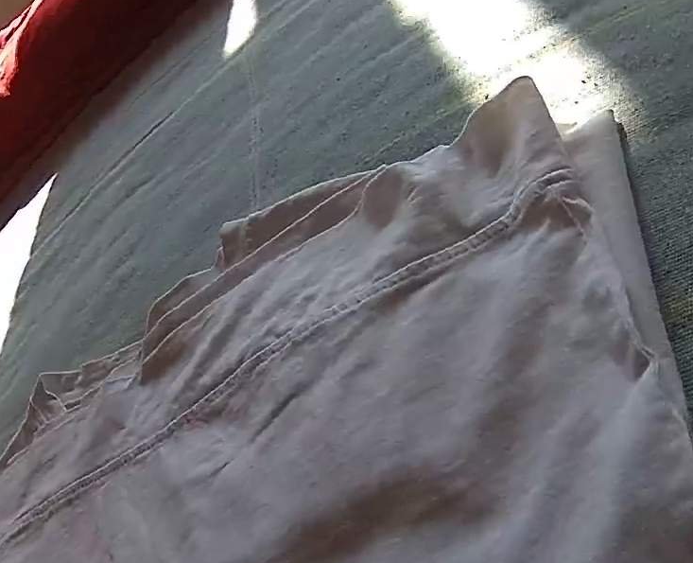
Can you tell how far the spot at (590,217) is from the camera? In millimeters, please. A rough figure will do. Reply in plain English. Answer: 213 millimeters, roughly.
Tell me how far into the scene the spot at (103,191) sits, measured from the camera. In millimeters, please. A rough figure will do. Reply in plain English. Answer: I'd say 584 millimeters.
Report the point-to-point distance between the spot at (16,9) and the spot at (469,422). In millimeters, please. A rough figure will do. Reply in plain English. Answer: About 2501 millimeters apart.
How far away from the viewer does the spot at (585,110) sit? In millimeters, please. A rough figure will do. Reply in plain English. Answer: Roughly 261 millimeters from the viewpoint.
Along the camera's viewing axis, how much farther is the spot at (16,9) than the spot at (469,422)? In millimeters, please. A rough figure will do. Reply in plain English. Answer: About 1957 millimeters.
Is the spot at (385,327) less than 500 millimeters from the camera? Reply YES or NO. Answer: YES.
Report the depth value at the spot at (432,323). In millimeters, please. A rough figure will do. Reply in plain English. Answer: 226 millimeters, roughly.
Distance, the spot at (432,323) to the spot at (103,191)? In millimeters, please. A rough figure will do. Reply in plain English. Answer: Around 438 millimeters.
